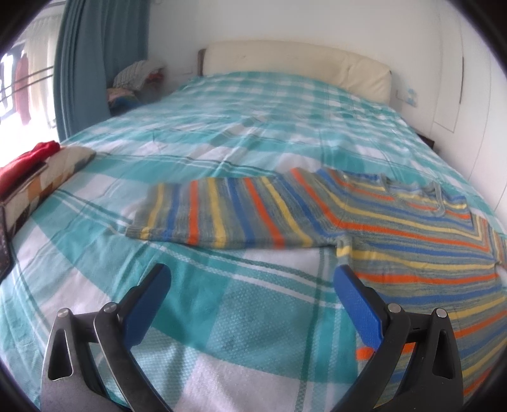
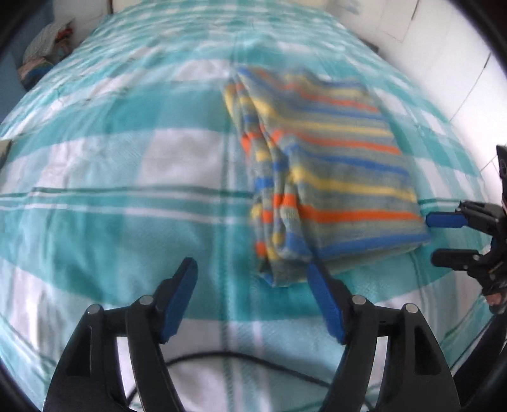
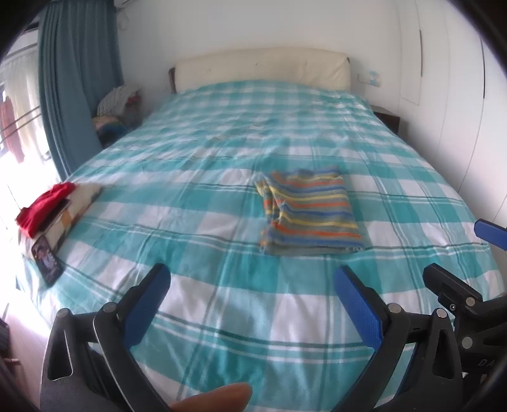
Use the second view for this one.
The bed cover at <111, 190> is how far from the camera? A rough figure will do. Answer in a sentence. It's roughly 14 cm from the lens.
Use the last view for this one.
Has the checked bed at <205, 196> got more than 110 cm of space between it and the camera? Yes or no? no
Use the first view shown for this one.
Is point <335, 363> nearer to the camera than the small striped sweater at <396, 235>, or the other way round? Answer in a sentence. Point <335, 363> is closer to the camera.
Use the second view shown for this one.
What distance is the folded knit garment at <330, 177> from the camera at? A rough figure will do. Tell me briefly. Somewhere near 15 cm.
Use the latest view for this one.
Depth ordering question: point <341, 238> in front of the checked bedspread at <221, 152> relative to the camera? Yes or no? yes
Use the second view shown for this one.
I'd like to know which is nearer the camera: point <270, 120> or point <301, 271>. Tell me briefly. point <301, 271>
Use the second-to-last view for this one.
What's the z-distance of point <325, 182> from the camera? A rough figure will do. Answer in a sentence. Its depth is about 15 cm.
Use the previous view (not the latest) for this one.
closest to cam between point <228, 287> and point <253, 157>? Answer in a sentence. The nearer one is point <228, 287>.
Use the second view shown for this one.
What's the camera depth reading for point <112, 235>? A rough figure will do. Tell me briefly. 12 cm or so.
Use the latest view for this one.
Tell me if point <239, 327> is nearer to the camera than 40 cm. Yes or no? yes
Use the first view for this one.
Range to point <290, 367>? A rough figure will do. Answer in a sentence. It's 10 cm away.
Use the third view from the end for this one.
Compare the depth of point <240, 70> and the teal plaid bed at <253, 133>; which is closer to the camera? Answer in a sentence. The teal plaid bed at <253, 133> is closer to the camera.
